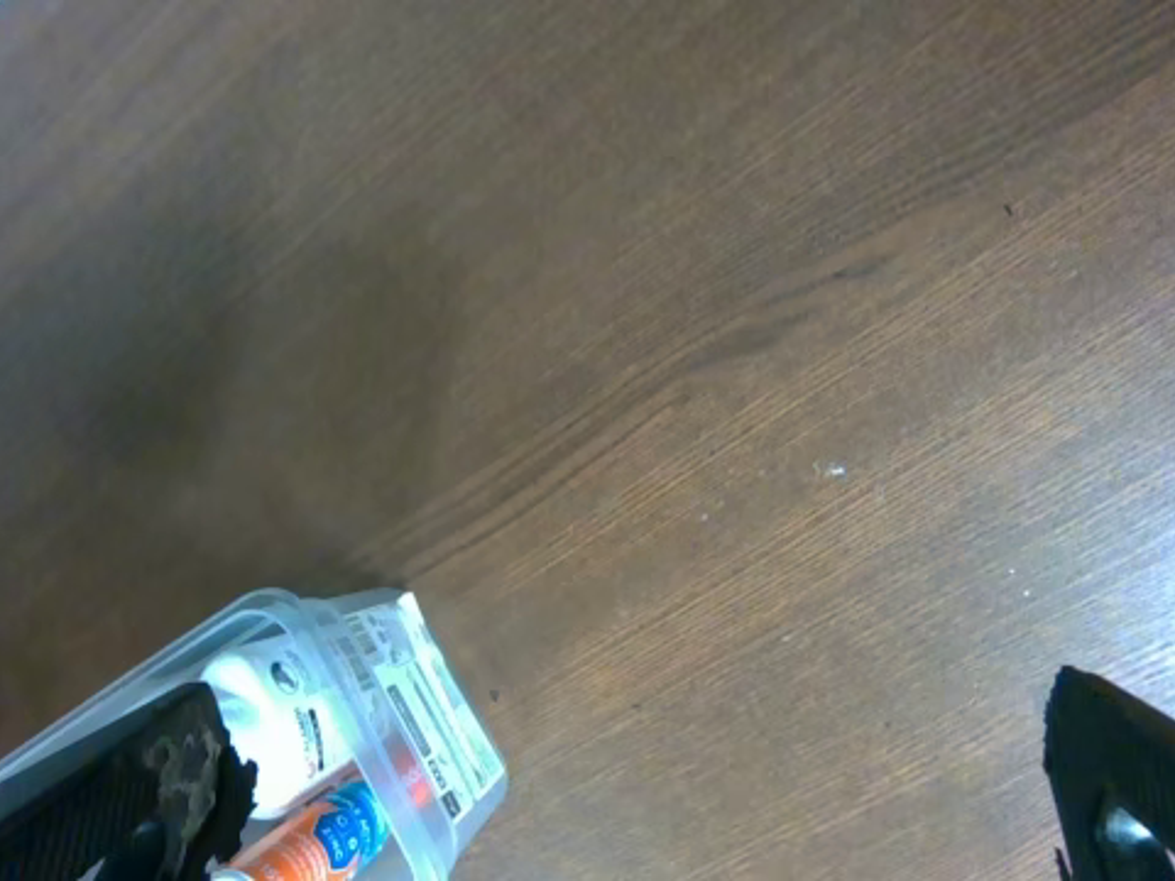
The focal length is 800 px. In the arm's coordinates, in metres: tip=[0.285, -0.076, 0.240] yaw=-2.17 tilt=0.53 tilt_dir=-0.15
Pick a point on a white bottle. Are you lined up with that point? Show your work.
White bottle: at (277, 718)
Going straight down, the gripper lands at: (757, 547)
Error right in the image ≈ -0.164 m
Error up in the image ≈ -0.059 m
Image right, in the arm's axes = (cos(yaw), sin(yaw)) = (cos(-2.17), sin(-2.17)) = (-0.564, -0.826)
Image up, in the arm's axes = (-sin(yaw), cos(yaw)) = (0.826, -0.564)
Move = error right * image right + error up * image up = -0.164 * (-0.564, -0.826) + (-0.059) * (0.826, -0.564) = (0.044, 0.169) m
New position = tip + move = (0.285, -0.076) + (0.044, 0.169) = (0.329, 0.093) m
Distance to move = sqrt(0.044^2 + 0.169^2) = 0.175 m
Lined up (within 0.02 m)? 0.175 >= 0.02, so no
